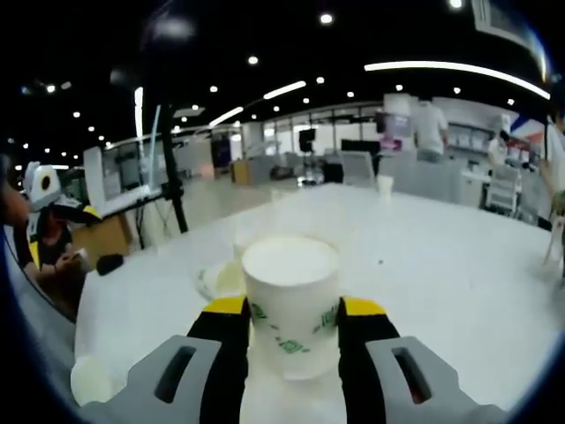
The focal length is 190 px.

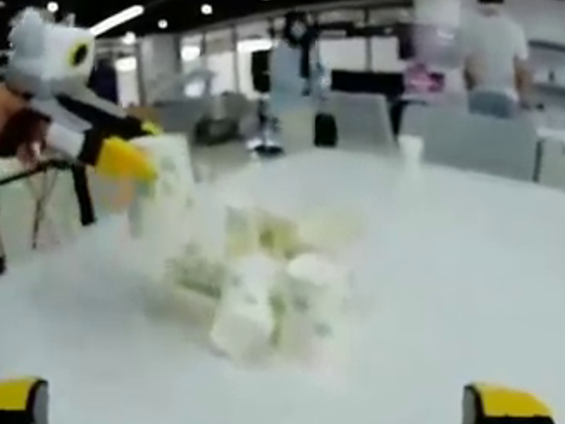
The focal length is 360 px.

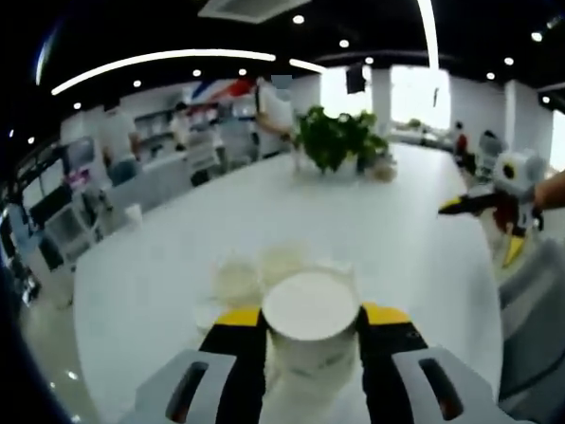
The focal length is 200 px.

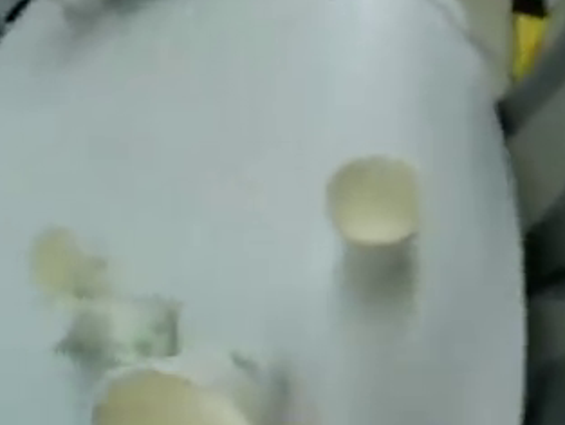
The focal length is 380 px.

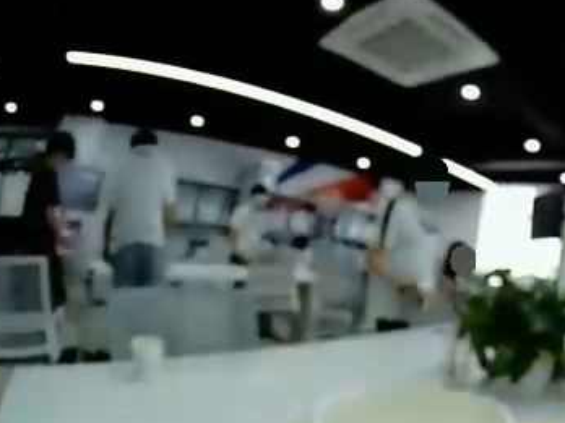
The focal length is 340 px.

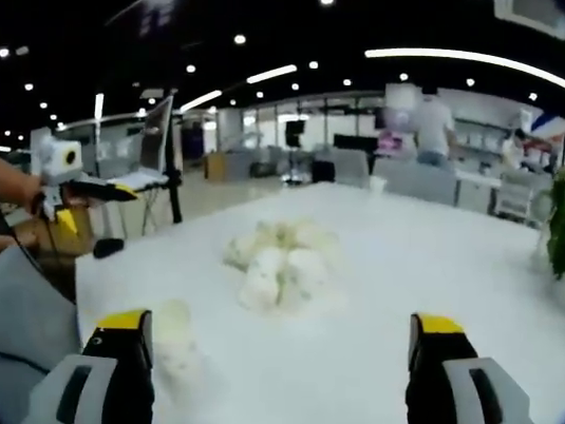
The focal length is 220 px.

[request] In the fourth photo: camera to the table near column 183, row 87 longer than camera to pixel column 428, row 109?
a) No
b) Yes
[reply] b)
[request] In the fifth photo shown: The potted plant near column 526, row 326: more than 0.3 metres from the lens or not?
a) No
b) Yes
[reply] b)
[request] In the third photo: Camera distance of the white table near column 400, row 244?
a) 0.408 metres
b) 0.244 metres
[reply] a)
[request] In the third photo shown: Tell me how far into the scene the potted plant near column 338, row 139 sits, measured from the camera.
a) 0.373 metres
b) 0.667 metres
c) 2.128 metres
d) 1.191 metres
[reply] b)
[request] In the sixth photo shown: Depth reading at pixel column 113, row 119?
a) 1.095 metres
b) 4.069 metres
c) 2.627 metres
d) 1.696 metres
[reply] b)
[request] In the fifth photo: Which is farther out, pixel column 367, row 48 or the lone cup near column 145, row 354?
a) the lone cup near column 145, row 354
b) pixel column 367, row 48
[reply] b)
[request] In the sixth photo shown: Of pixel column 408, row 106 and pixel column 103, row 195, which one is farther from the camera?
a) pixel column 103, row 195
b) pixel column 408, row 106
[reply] b)
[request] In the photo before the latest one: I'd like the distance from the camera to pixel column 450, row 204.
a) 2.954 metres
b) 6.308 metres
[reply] b)
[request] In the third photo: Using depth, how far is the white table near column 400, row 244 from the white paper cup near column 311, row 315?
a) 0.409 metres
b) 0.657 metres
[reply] a)
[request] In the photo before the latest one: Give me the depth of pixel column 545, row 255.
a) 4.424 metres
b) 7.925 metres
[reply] a)
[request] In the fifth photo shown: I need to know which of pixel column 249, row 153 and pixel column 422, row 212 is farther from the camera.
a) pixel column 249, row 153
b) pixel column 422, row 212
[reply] a)
